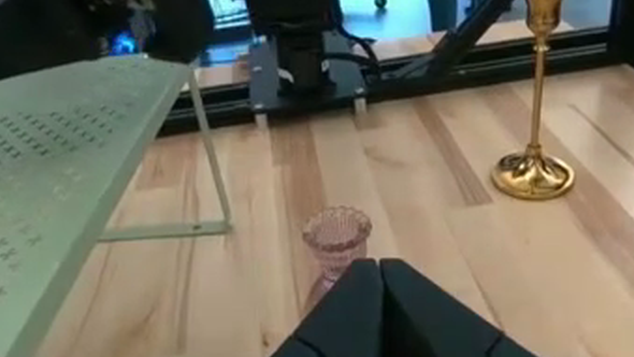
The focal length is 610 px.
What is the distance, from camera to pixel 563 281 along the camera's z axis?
410mm

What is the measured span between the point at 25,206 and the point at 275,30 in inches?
15.71

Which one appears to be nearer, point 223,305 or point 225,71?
point 223,305

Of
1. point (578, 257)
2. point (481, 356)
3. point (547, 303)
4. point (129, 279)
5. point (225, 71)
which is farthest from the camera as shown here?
point (225, 71)

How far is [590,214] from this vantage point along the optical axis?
1.534 ft

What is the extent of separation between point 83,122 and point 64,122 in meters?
0.013

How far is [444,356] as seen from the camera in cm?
6.9

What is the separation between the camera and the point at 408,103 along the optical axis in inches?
26.60

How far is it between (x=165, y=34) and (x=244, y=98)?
450 millimetres

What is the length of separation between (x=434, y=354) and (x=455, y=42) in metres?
0.627

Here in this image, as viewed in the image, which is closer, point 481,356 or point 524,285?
point 481,356

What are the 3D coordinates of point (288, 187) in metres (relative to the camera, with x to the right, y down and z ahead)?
(-0.025, 0.009, 0.557)

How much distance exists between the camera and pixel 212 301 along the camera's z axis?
44.0 centimetres

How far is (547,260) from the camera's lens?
428mm

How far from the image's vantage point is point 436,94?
68.5 centimetres

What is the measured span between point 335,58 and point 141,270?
0.345 m

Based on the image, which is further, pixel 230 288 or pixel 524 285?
pixel 230 288

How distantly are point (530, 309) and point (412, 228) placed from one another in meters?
0.118

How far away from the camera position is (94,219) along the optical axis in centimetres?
26.9

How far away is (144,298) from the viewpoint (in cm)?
45.2

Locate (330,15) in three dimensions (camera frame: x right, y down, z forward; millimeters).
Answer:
(14, -169, 633)

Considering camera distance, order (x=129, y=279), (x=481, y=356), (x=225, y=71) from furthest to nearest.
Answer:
(x=225, y=71)
(x=129, y=279)
(x=481, y=356)

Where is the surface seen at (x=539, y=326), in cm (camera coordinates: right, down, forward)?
(14.1, 9.3, 37.8)
